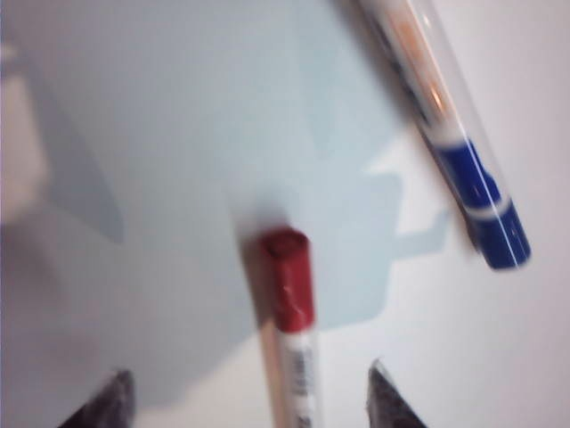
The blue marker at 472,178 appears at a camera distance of 13 cm.
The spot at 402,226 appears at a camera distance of 15 cm.
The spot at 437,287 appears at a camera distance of 17 cm.
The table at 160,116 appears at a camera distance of 10 cm.
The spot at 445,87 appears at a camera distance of 11 cm.
